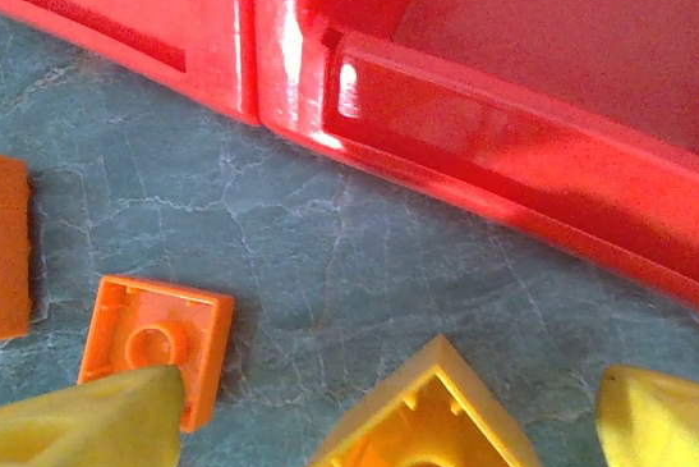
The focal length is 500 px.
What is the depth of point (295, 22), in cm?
8.3
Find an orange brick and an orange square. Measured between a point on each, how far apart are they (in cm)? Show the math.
Orange brick: at (3, 189), depth ≈ 13.0 cm
Orange square: at (147, 321), depth ≈ 12.6 cm
Gap in the image plane ≈ 5.2 cm
Depth gap = 13.0 - 12.6 = 0.4 cm
Straight-line distance = √(gap in the image plane² + depth gap²) = √(5.2² + 0.4²) = 5.2 cm
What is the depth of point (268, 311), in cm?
13.0
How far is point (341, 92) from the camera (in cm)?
9.1
